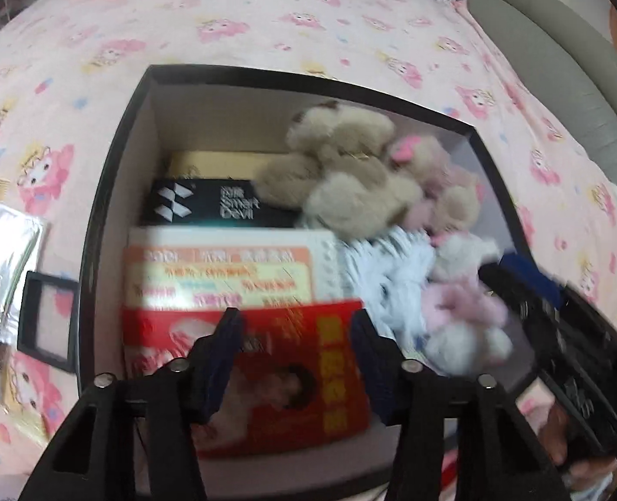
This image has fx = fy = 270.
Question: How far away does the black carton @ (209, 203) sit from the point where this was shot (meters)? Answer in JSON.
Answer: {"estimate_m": 0.168}

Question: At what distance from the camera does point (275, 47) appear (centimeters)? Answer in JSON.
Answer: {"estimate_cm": 29.7}

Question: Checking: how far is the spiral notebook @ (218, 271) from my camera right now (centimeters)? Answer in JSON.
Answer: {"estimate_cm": 13.9}

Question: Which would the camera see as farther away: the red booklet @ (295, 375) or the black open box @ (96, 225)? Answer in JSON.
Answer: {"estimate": "red booklet"}

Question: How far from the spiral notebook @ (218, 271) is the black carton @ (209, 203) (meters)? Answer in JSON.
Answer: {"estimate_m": 0.055}

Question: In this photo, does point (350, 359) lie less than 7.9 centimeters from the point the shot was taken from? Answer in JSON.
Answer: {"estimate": false}

